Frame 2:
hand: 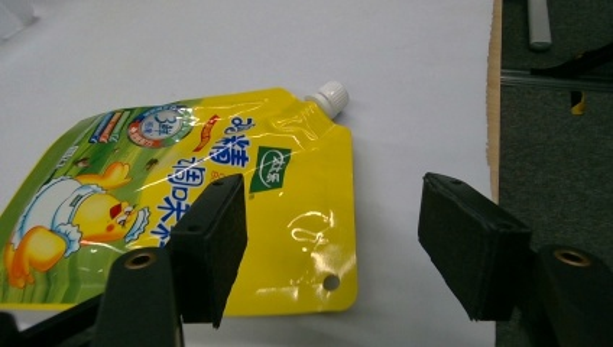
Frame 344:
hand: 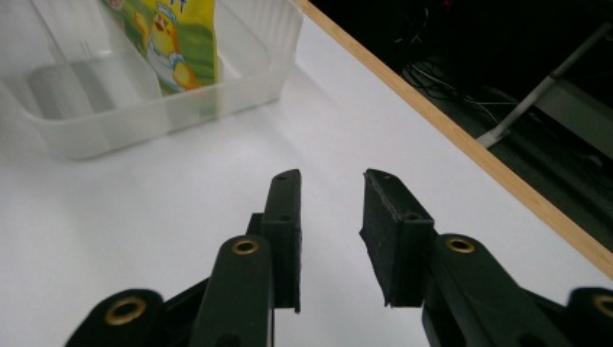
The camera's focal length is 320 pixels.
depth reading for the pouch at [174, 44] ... 9 inches.
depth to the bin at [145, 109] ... 9 inches.
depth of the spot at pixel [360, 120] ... 14 inches.
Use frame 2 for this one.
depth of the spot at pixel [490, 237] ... 3 inches.
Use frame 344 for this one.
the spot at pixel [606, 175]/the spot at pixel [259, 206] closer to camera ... The spot at pixel [259, 206].
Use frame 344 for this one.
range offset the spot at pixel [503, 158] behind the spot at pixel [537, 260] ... 47 inches.
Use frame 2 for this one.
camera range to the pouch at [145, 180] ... 7 inches.
